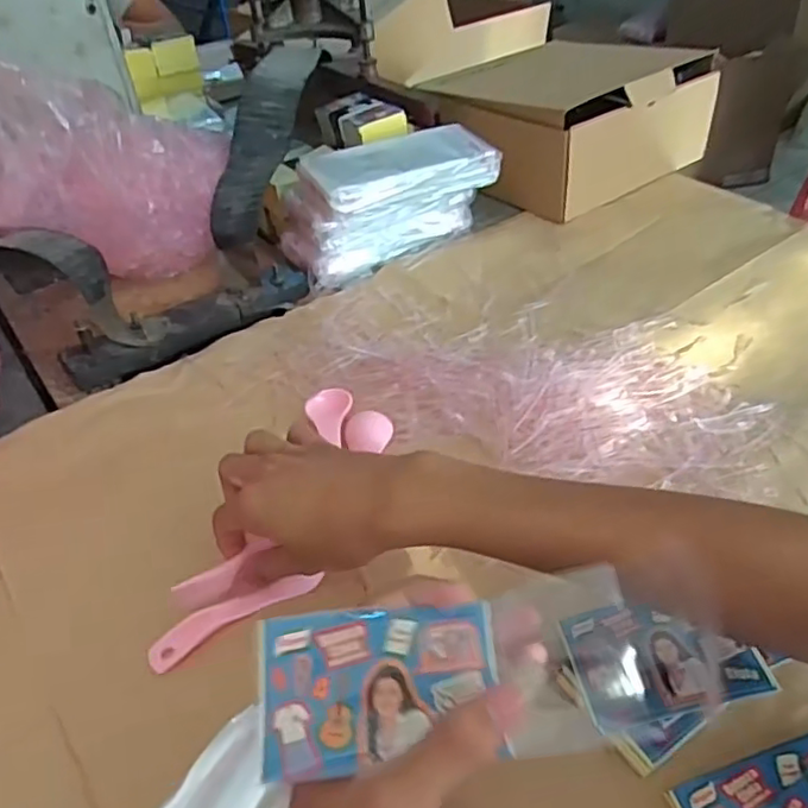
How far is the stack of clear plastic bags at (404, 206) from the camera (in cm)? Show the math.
Edges: (279, 245), (496, 149)
Actual size ≈ 24.8 cm
Size in pixels = √((496 - 279)² + (245 - 149)²) = 237 px
Focal length ≈ 700 px
Depth = focal length · actual size / size in pixels = 700 · 24.8 / 237 = 73.2 cm
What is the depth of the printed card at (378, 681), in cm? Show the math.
Edges: (259, 683), (498, 683)
Actual size ≈ 9.2 cm
Size in pixels = 498 - 259 = 239 px
Depth = focal length · actual size / size in pixels = 700 · 9.2 / 239 = 26.9 cm
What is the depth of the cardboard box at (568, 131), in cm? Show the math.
Edges: (467, 130), (713, 53)
Actual size ≈ 30.6 cm
Size in pixels = √((713 - 467)² + (130 - 53)²) = 258 px
Depth = focal length · actual size / size in pixels = 700 · 30.6 / 258 = 83.0 cm
